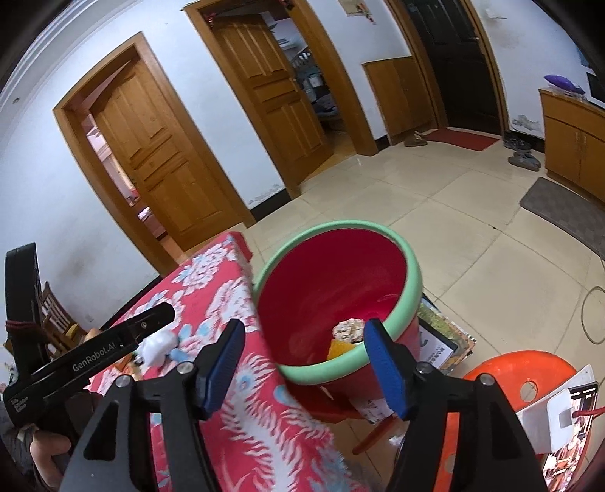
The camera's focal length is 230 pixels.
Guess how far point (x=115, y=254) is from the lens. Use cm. 154.1 cm
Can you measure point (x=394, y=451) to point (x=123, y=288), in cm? 233.3 cm
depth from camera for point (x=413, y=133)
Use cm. 189.7 cm
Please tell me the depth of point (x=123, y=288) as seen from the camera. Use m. 1.704 m
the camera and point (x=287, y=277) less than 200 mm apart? no
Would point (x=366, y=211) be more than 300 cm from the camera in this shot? no
